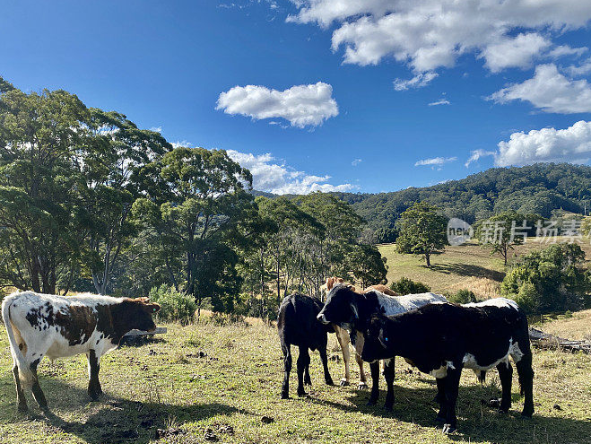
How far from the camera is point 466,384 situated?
8.04 metres

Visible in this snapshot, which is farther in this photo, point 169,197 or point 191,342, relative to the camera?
point 169,197

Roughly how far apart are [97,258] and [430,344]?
758 inches

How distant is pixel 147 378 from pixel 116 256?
23534mm

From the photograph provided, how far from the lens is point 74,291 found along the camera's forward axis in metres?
36.1

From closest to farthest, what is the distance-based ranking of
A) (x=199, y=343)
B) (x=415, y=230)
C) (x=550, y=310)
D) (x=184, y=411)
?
1. (x=184, y=411)
2. (x=199, y=343)
3. (x=550, y=310)
4. (x=415, y=230)

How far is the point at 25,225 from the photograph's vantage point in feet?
61.3

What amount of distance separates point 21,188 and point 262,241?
69.0 ft

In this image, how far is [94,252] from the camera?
19.3 metres

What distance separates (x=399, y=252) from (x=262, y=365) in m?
73.3

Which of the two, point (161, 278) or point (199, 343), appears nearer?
point (199, 343)

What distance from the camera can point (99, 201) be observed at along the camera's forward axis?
21458mm

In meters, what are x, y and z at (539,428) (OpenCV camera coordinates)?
(3.96, 3.37, 5.70)

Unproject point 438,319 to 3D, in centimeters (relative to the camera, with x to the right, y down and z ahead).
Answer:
(246, 171, 608)

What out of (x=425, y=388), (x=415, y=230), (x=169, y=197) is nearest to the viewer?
(x=425, y=388)

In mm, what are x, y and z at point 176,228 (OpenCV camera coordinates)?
(-10510, 607, 30455)

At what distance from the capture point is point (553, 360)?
31.6ft

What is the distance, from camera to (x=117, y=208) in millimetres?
22091

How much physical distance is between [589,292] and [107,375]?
209 ft

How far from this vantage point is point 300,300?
7.71 metres

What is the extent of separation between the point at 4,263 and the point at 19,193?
7387 mm

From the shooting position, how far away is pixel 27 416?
557 cm

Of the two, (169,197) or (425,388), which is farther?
(169,197)
